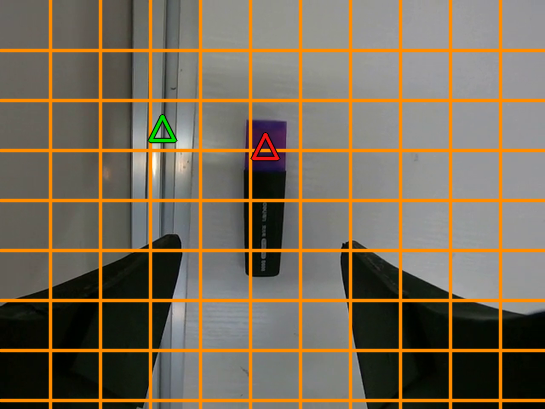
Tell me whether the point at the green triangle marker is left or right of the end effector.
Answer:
left
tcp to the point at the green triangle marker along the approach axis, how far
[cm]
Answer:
9.7 cm
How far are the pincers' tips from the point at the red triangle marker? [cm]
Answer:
8.2 cm
